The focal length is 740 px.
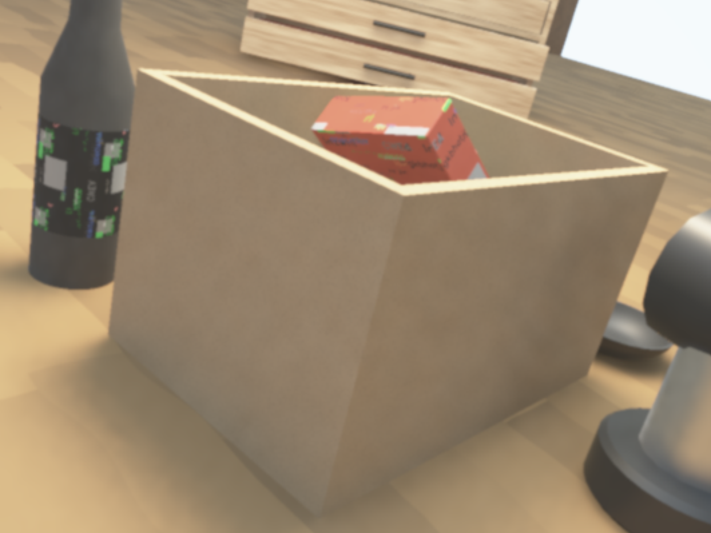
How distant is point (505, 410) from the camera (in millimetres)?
488

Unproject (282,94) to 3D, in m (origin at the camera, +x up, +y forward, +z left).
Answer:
(0.113, 0.491, 0.048)

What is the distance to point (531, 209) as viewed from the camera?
0.392 m

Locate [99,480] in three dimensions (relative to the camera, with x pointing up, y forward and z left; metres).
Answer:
(-0.102, 0.357, 0.122)

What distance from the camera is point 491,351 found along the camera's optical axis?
0.431 m

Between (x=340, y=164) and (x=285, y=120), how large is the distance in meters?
0.189

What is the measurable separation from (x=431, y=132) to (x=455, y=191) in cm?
6.3

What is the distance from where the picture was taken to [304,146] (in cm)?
34.2

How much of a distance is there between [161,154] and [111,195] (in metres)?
0.115

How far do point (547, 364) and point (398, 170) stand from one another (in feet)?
0.602

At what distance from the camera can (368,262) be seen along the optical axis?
32.2 cm

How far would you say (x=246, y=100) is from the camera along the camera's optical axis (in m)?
0.472

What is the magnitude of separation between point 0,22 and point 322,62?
2.136 ft

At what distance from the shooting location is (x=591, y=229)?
464 mm

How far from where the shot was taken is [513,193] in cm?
37.1

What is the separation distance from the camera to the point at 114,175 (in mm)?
508

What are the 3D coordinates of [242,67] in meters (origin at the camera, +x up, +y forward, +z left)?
(0.422, 1.589, 0.239)
